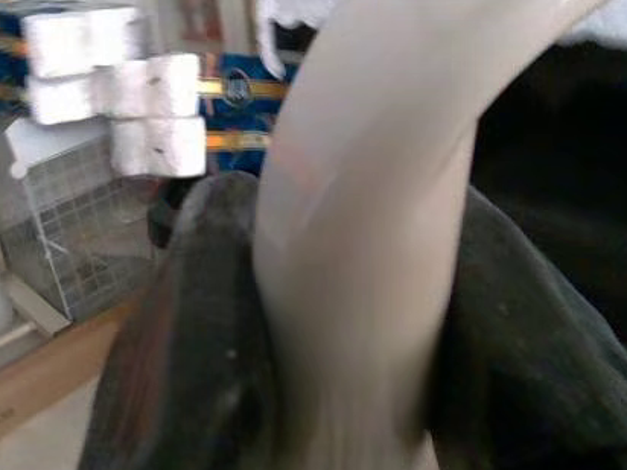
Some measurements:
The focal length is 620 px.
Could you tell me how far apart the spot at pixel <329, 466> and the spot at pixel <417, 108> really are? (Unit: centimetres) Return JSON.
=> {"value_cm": 4.2}
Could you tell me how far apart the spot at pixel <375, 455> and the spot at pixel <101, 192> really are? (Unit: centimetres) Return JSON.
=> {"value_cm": 120.8}
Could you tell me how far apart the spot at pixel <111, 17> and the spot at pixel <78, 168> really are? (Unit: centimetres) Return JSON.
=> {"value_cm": 31.3}
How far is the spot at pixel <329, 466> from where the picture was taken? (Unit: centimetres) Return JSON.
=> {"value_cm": 7.3}
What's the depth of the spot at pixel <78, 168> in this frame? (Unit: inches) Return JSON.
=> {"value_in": 44.8}
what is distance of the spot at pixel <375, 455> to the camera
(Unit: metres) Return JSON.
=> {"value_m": 0.073}
